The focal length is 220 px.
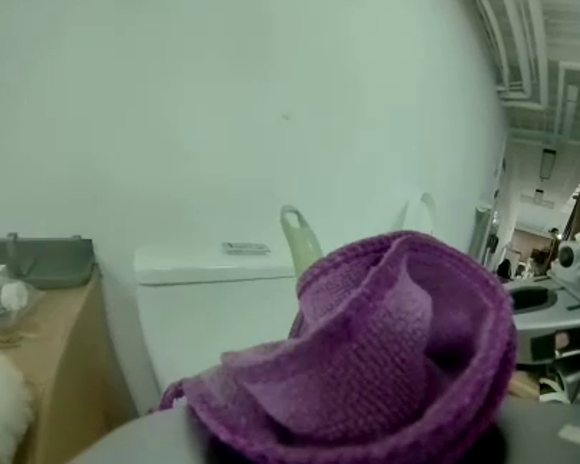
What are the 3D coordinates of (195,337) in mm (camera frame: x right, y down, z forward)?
(-172, 176, 350)

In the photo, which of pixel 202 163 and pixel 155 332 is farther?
pixel 202 163

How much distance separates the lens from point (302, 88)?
59.8cm

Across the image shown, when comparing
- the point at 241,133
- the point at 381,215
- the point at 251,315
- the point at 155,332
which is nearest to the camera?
the point at 155,332

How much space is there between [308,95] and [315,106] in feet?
0.133

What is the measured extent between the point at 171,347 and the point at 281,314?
217 millimetres

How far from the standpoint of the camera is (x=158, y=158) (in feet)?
1.532

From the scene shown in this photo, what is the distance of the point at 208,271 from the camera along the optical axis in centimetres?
34.6

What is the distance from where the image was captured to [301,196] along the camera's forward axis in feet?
2.213

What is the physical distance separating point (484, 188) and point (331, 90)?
2.282 metres

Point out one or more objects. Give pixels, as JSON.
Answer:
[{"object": "cloth", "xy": [374, 357]}]

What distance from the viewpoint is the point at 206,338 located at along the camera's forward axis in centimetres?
36.1

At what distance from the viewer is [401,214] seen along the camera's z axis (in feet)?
3.172

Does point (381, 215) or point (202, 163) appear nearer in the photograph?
point (202, 163)

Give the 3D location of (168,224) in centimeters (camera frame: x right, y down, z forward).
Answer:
(-28.6, -2.4, 50.4)

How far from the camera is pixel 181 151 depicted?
1.604ft

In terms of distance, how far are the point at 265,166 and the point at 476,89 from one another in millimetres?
1942

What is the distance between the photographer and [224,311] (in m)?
0.371
